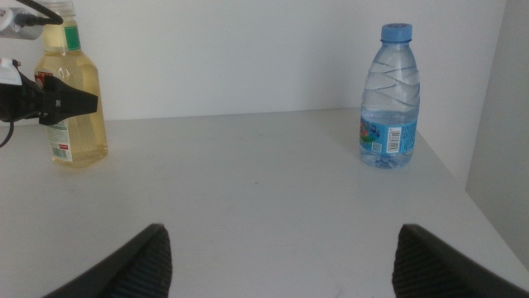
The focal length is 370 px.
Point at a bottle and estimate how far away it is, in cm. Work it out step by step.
Location: (390, 98)
Edges: (384, 167), (397, 24)
Size in the image = √((397 − 384)² + (167 − 24)²) = 144 px
Actual size ≈ 16.4 cm
Distance from the camera = focal length × actual size / size in the image = 370 × 16.4 / 144 = 42.1 cm
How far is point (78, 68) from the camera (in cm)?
44.3
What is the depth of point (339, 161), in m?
0.493
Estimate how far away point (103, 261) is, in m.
0.089
